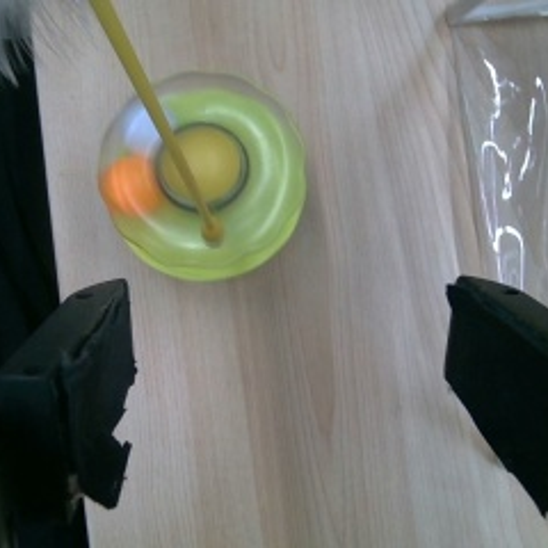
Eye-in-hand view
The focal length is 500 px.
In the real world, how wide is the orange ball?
Approximately 0.021 m.
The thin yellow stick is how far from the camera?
Approximately 0.192 m.
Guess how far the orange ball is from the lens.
Approximately 0.196 m.
